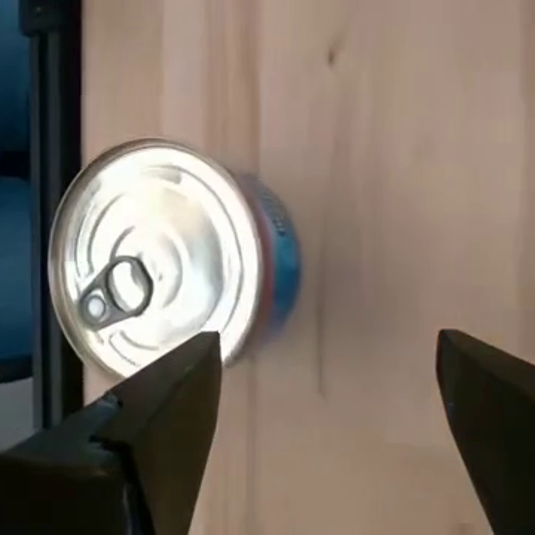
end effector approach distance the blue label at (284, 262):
0.060 metres
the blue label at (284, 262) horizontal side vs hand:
left
